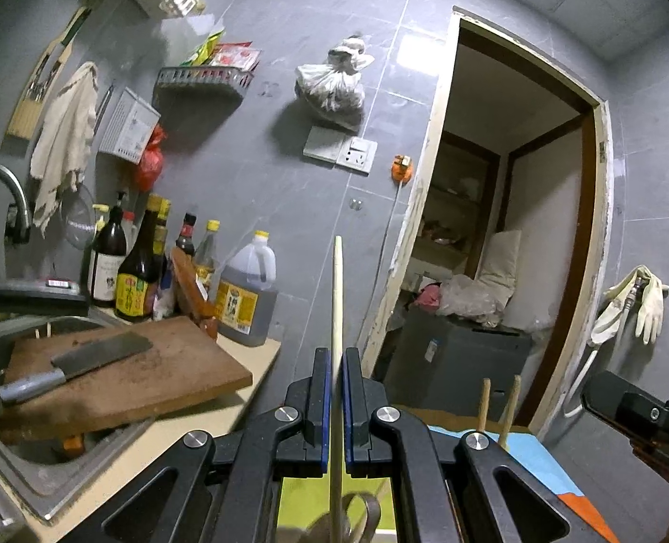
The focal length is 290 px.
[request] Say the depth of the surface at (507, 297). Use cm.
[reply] 144.0 centimetres.
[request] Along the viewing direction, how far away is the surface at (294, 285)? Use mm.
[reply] 707 millimetres.
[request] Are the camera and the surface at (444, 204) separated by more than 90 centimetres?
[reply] Yes.
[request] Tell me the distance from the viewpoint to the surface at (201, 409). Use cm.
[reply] 33.8 centimetres.
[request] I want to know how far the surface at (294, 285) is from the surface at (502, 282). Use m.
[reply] 1.341 metres.
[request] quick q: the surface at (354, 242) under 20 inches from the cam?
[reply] No.
